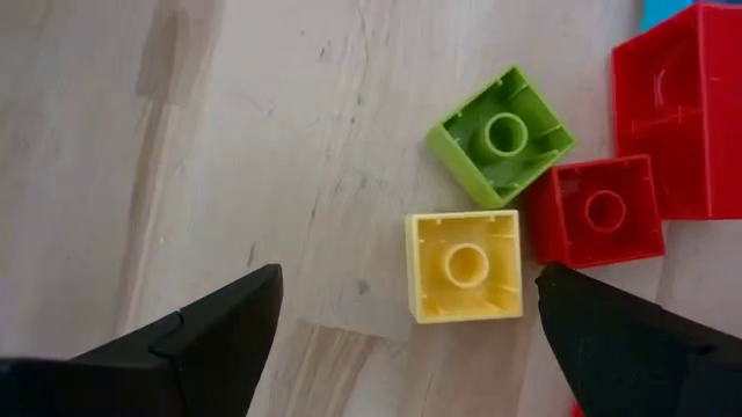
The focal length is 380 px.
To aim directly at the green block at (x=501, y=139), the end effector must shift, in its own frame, up.
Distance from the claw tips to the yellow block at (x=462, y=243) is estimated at 2cm.
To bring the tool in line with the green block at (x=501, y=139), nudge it right.
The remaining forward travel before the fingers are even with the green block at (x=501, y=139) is 2cm.
